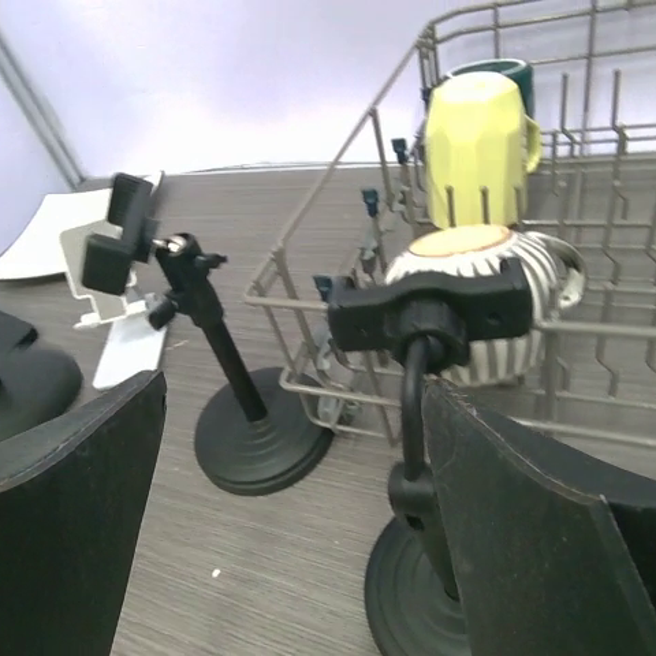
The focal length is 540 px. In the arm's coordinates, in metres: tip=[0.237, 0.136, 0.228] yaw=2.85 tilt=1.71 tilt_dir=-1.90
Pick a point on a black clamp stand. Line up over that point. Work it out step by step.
Black clamp stand: at (425, 317)
Where the gripper would land: (404, 639)
Gap right in the picture: about 0.042 m
Gap up in the picture: about 0.046 m
Picture right, in the arm's axes = (cos(yaw), sin(yaw)) = (cos(2.85), sin(2.85)) = (-0.958, 0.287)
Picture up, in the arm's axes = (-sin(yaw), cos(yaw)) = (-0.287, -0.958)
Move = gap right * picture right + gap up * picture up = 0.042 * (-0.958, 0.287) + 0.046 * (-0.287, -0.958) = (-0.053, -0.032) m
Target = tip + move = (0.237, 0.136) + (-0.053, -0.032) = (0.184, 0.104) m
Distance to move = sqrt((-0.053)^2 + (-0.032)^2) = 0.062 m
Lined up before the move (within 0.02 m)? 0.062 >= 0.02, so no
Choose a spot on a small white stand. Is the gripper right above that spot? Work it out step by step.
Small white stand: at (133, 345)
Where the gripper would land: (404, 639)
Gap right in the picture: about -0.231 m
Gap up in the picture: about 0.285 m
Picture right, in the arm's axes = (cos(yaw), sin(yaw)) = (cos(2.85), sin(2.85)) = (-0.958, 0.287)
Picture up, in the arm's axes = (-sin(yaw), cos(yaw)) = (-0.287, -0.958)
Move = gap right * picture right + gap up * picture up = -0.231 * (-0.958, 0.287) + 0.285 * (-0.287, -0.958) = (0.140, -0.339) m
Target = tip + move = (0.237, 0.136) + (0.140, -0.339) = (0.377, -0.203) m
Distance to move = sqrt(0.140^2 + (-0.339)^2) = 0.367 m
Lined up (within 0.02 m)? 0.367 >= 0.02, so no
